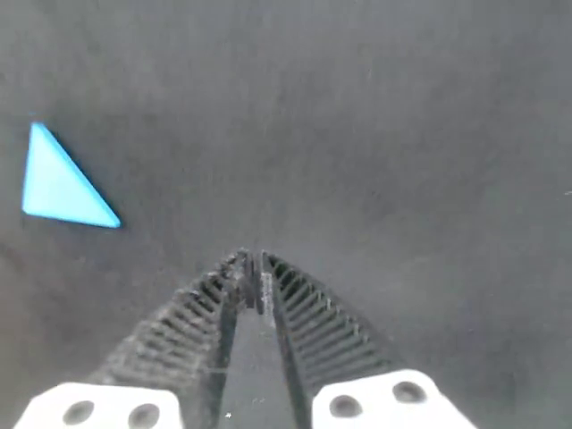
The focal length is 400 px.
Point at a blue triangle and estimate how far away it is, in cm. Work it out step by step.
Location: (58, 183)
Opposite edges: (26, 213), (80, 170)
Apparent span = √((80 − 26)² + (213 − 170)²) = 69 px
Physical span ≈ 2.6 cm
Depth = focal length × physical span ÷ apparent span = 400 × 2.6 ÷ 69 = 15.1 cm
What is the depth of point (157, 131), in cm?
16.1
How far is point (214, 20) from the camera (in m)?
0.16
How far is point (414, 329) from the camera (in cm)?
18.3
